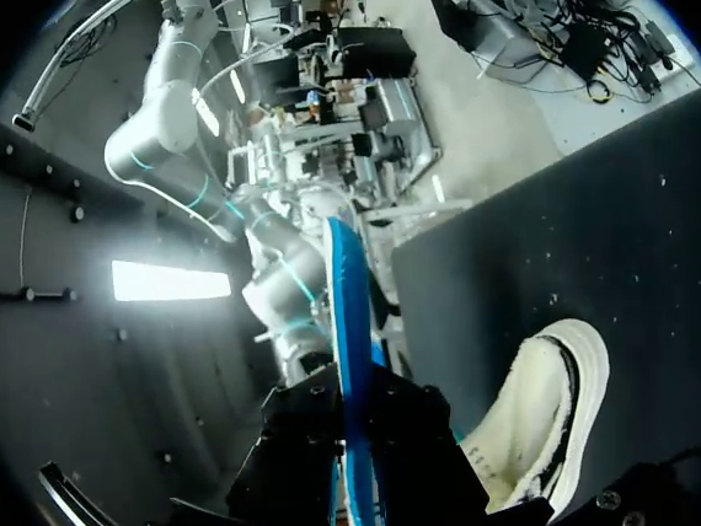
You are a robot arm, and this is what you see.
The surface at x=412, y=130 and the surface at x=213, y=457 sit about 4.55 metres from each other.
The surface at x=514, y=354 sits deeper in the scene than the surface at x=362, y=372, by 0.15 metres.
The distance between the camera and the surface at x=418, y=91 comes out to 1.64 metres.
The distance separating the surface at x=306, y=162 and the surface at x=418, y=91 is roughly 2.23 metres.
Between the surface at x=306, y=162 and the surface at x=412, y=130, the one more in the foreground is the surface at x=412, y=130.
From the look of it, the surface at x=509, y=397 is 0.16 metres from the camera.
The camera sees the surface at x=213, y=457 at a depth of 2.53 metres.
